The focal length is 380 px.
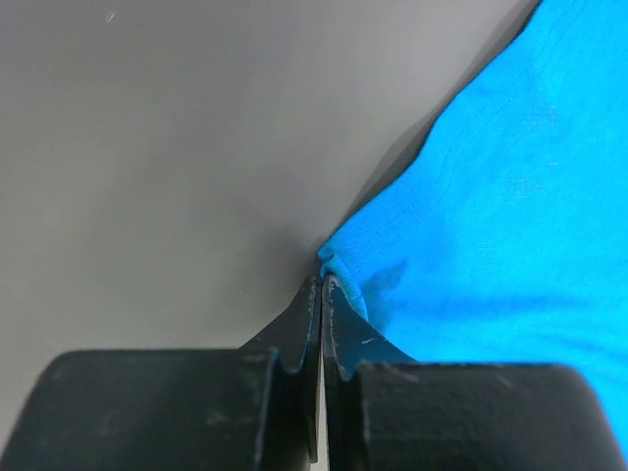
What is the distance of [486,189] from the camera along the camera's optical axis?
16.4 cm

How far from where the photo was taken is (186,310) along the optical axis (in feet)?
0.452

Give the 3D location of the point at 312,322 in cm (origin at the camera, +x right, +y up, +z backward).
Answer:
(-0.2, -2.2, -9.7)

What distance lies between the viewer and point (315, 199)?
147 millimetres

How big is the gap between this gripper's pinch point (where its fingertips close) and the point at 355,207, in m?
0.034

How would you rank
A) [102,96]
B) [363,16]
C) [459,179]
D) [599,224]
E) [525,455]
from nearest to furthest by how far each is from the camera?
[525,455]
[102,96]
[363,16]
[459,179]
[599,224]

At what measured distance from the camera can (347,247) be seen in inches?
5.99

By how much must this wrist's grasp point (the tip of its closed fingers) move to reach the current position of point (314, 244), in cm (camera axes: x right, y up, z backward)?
(-0.3, 1.6, -0.2)

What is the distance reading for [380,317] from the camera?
0.163 m

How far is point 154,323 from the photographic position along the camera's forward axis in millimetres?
134

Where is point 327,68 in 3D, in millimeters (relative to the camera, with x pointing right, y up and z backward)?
(3, 60, -136)

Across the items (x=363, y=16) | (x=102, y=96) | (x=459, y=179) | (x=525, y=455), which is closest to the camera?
(x=525, y=455)

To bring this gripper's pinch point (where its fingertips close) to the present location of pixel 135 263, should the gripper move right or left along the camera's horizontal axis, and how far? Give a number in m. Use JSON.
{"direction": "left", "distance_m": 0.062}

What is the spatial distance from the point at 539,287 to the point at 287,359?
158 mm

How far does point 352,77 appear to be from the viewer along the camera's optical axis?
14.1 centimetres

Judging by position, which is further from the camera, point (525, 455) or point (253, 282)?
point (253, 282)

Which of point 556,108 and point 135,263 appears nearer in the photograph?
point 135,263

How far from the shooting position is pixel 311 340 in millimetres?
85

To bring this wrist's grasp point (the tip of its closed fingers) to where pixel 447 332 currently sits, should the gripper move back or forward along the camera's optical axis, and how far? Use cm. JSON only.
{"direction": "forward", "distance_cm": 2.5}

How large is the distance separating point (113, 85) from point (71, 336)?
0.265 ft

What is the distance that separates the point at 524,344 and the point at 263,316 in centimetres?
13.2

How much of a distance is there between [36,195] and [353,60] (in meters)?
0.112

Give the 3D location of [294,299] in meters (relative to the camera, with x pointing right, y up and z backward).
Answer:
(-0.007, -0.019, -0.116)

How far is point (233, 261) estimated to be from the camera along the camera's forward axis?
0.459ft

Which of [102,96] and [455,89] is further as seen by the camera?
[455,89]

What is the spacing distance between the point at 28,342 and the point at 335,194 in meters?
0.114

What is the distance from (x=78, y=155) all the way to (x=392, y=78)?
112 mm
